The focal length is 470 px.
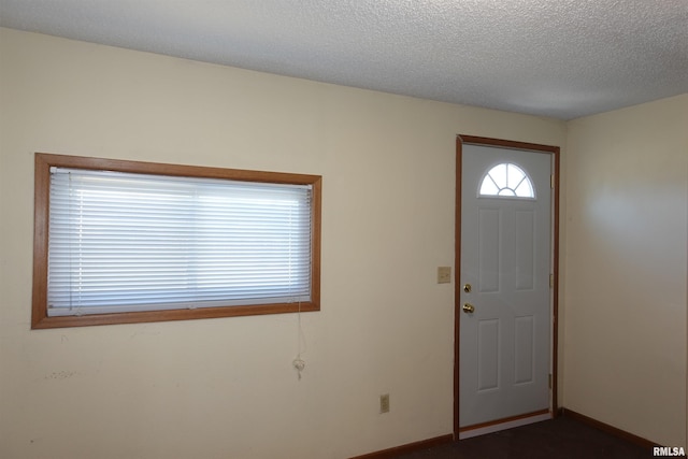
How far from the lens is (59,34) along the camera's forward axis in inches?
86.7

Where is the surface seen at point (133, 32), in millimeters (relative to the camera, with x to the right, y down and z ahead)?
(-979, -916, 2166)

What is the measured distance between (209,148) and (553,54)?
1.86m

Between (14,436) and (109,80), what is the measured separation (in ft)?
5.75

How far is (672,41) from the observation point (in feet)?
7.15

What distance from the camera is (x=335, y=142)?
9.51ft

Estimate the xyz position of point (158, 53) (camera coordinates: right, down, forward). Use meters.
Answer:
(-0.97, -0.92, 2.42)

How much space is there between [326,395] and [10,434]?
63.1 inches

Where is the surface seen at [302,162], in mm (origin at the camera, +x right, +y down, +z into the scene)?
(-248, -400, 2791)

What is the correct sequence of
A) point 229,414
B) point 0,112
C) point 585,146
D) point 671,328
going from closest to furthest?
point 0,112 → point 229,414 → point 671,328 → point 585,146

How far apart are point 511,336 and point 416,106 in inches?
73.8

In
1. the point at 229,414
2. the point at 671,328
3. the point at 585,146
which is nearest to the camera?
the point at 229,414

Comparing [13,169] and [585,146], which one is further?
[585,146]

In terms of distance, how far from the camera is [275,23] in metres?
2.05

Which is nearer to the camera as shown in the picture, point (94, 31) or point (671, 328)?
point (94, 31)

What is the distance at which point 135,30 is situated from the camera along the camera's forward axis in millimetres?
2143

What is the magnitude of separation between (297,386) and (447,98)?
212 cm

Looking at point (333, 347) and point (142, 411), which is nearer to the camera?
point (142, 411)

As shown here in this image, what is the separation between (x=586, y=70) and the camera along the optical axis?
259 centimetres

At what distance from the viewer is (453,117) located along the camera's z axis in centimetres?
330

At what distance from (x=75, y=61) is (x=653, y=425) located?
4.12 meters

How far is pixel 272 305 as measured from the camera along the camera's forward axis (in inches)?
107

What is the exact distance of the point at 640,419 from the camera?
127 inches
